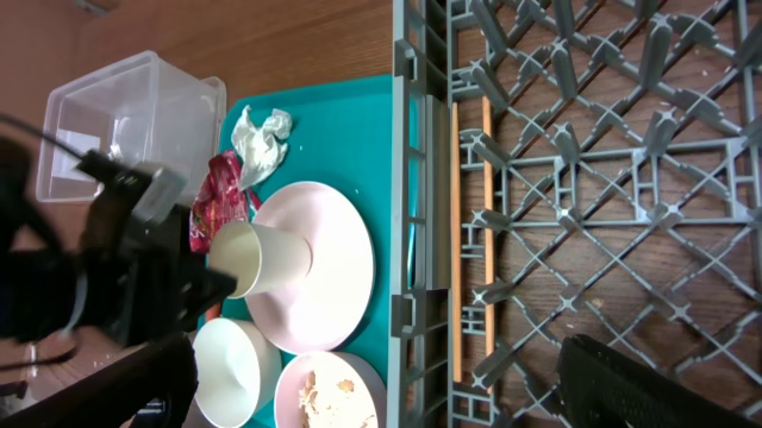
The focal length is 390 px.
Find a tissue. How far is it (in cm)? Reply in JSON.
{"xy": [260, 150], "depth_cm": 45.9}
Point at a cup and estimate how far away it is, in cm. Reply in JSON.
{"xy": [260, 253], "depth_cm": 36.6}
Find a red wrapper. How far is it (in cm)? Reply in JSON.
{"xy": [220, 206], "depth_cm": 49.6}
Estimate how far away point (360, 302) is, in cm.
39.0
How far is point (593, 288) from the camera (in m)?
0.287
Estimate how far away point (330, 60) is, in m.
0.458
